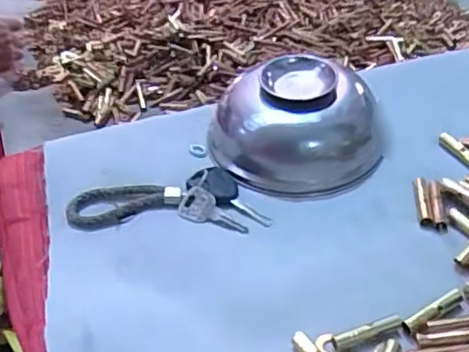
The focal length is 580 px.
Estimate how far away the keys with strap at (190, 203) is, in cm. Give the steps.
Opposite edges: (65, 217), (270, 220)
Real size ≈ 14.7 cm
Size in the image = sqrt((270 - 65)^2 + (220 - 217)^2) = 205 px
Depth = focal length * real size / size in the image = 580 * 14.7 / 205 = 41.6 cm
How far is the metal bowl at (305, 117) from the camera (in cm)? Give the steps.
Opposite edges: (206, 137), (384, 137)
Real size ≈ 14.0 cm
Size in the image = 384 - 206 = 178 px
Depth = focal length * real size / size in the image = 580 * 14.0 / 178 = 45.6 cm
